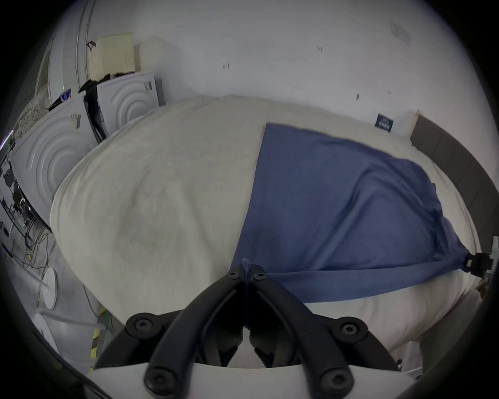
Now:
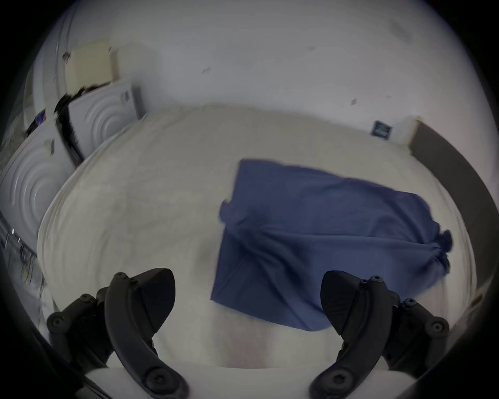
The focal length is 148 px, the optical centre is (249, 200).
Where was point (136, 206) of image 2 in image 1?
[181, 147]
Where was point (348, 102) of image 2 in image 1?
[353, 97]
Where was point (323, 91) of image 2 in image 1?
[329, 86]
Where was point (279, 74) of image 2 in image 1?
[290, 71]
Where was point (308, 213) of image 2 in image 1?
[319, 153]
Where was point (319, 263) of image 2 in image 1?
[332, 178]
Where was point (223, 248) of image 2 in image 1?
[259, 163]
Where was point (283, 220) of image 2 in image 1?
[301, 153]
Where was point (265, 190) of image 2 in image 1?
[286, 139]
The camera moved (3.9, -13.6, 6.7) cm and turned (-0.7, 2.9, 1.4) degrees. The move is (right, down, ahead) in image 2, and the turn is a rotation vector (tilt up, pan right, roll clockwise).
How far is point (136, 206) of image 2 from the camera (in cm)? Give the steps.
Same point in image 1: (181, 147)
Lens distortion: too large to triangulate
Depth by eye ≈ 23.0 cm
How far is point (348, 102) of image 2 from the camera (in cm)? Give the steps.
Same point in image 1: (353, 97)
Lens distortion: too large to triangulate
Depth by eye ≈ 68.0 cm
